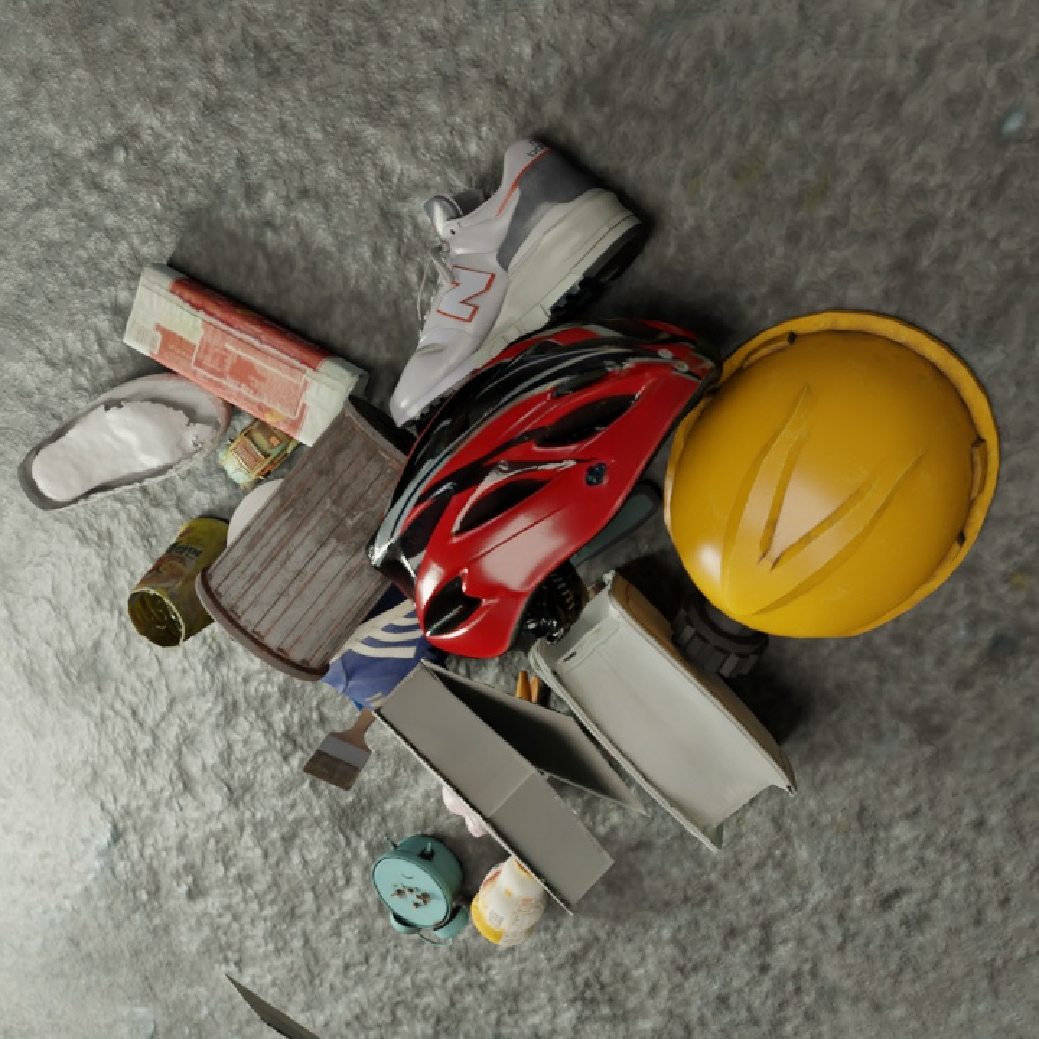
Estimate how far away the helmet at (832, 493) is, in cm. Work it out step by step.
Opposite edges: (830, 310), (830, 639)
Physical size parallel to the image plane ≈ 21.5 cm
Size in pixels = 639 - 310 = 329 px
Focal length ≈ 1320 px
Depth = focal length * physical size / size in pixels = 1320 * 21.5 / 329 = 86.3 cm
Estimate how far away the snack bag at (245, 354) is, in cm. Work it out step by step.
Opposite edges: (133, 299), (341, 409)
Physical size parallel to the image plane ≈ 19.9 cm
Size in pixels = sqrt((341 - 133)^2 + (409 - 299)^2) = 235 px
Depth = focal length * physical size / size in pixels = 1320 * 19.9 / 235 = 111.8 cm
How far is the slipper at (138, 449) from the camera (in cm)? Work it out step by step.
Opposite edges: (29, 500), (226, 402)
Physical size parallel to the image plane ≈ 20.4 cm
Size in pixels = sqrt((226 - 29)^2 + (500 - 402)^2) = 220 px
Depth = focal length * physical size / size in pixels = 1320 * 20.4 / 220 = 122.4 cm
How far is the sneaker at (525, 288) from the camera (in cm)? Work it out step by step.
Opposite edges: (388, 407), (645, 223)
Physical size parallel to the image plane ≈ 22.6 cm
Size in pixels = sqrt((645 - 388)^2 + (407 - 223)^2) = 316 px
Depth = focal length * physical size / size in pixels = 1320 * 22.6 / 316 = 94.4 cm
